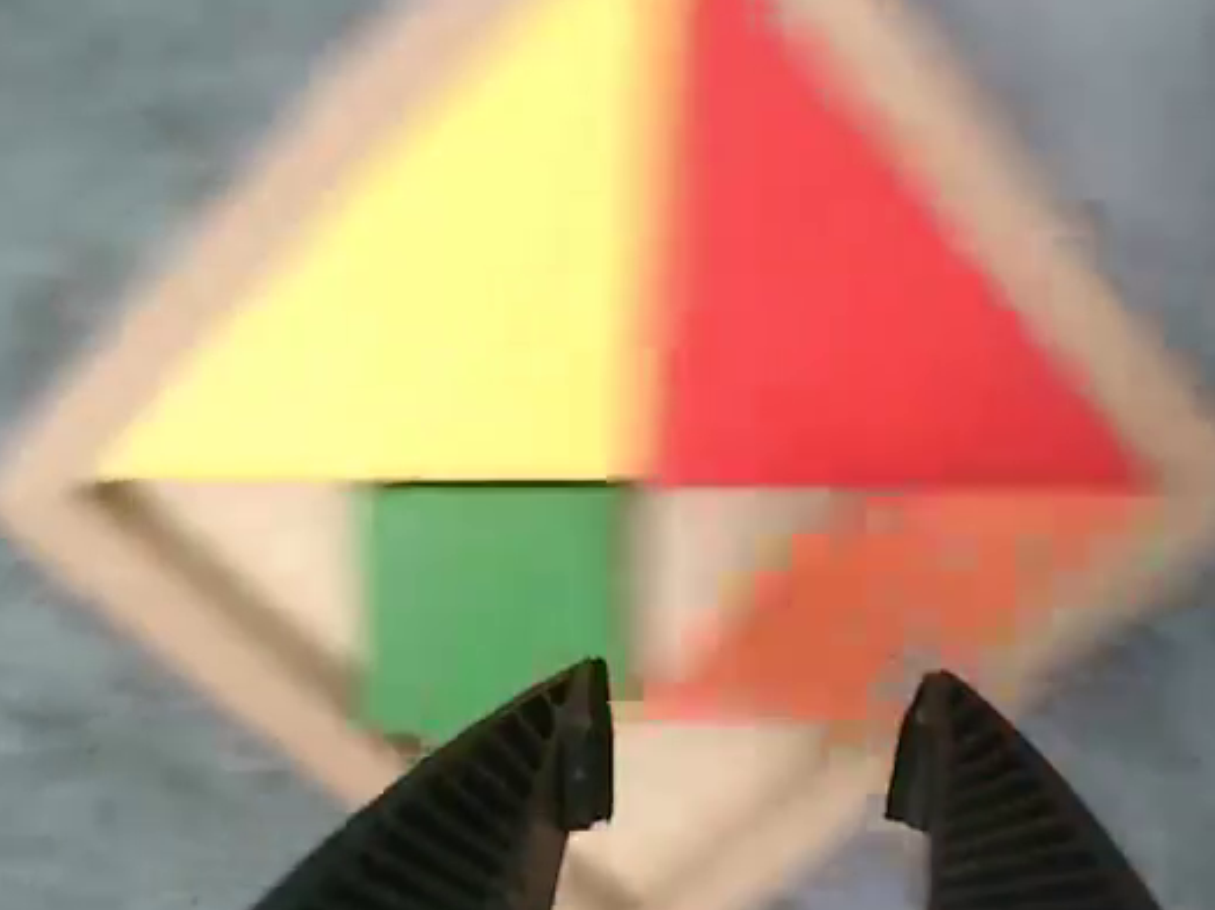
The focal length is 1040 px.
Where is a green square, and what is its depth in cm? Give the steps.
Pixel: (486, 604)
Opposite edges: (370, 612), (616, 612)
Size in the image = 616 − 370 = 246 px
Actual size ≈ 3.3 cm
Depth = focal length × actual size / size in the image = 1040 × 3.3 / 246 = 14.0 cm
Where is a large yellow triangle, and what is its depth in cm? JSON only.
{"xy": [447, 326], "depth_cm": 13.2}
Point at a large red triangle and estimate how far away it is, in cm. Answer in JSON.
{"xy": [846, 326], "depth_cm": 13.3}
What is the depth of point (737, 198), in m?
0.13
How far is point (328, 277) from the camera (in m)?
0.13
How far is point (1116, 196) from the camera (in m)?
0.14
